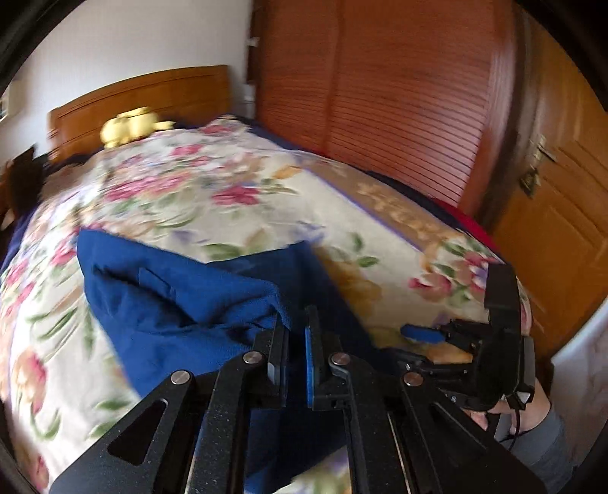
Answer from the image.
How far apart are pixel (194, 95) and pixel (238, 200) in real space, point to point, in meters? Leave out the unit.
1.27

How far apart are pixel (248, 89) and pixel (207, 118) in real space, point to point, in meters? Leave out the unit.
0.41

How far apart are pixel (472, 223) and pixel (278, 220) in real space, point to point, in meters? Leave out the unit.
0.54

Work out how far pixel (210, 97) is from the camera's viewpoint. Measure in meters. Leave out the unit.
1.29

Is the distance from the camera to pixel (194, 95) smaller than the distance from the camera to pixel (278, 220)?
No

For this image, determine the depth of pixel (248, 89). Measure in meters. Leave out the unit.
1.44

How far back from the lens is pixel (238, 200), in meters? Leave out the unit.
0.59

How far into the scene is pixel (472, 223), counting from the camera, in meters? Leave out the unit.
0.52

